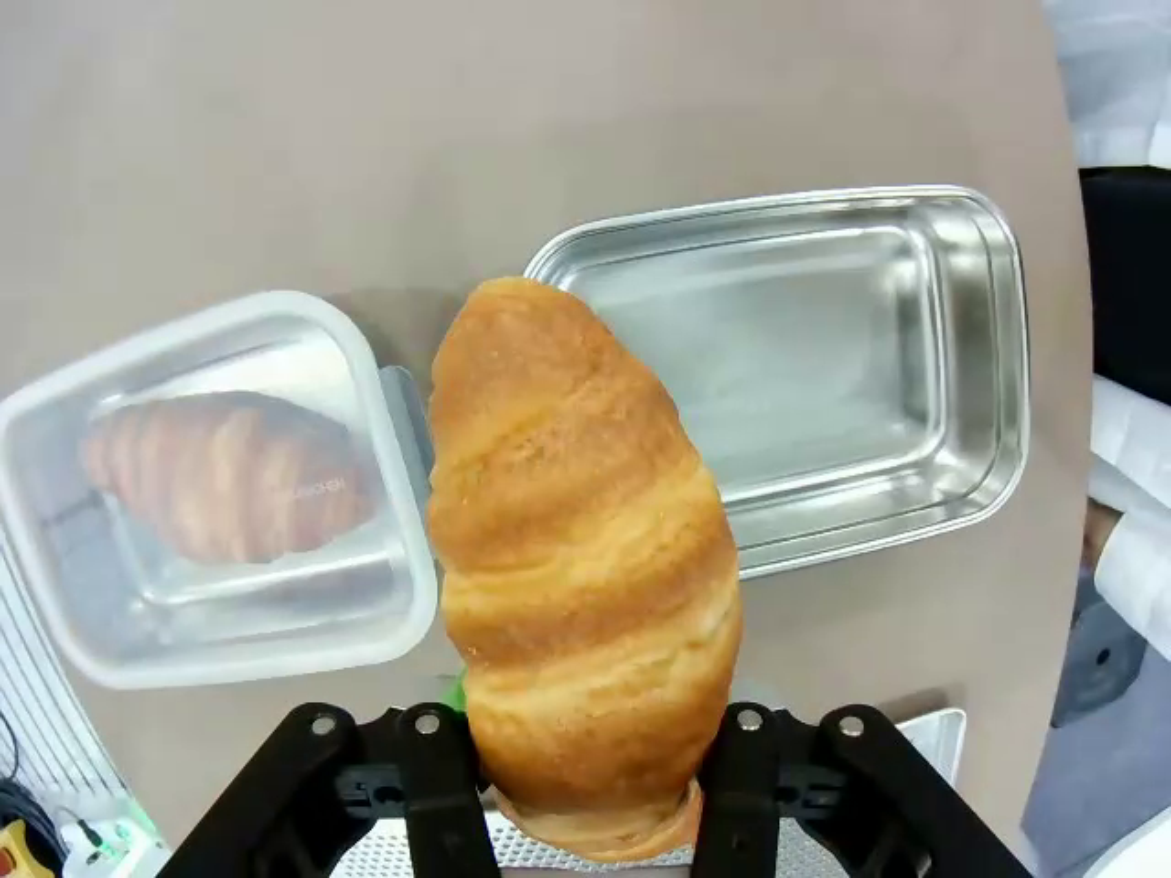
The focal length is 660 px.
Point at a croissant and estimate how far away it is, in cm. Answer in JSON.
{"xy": [242, 476], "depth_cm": 23.5}
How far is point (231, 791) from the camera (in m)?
0.080
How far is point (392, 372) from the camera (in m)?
0.207
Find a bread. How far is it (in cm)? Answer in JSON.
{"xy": [582, 538], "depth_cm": 9.4}
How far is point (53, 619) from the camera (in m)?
0.215
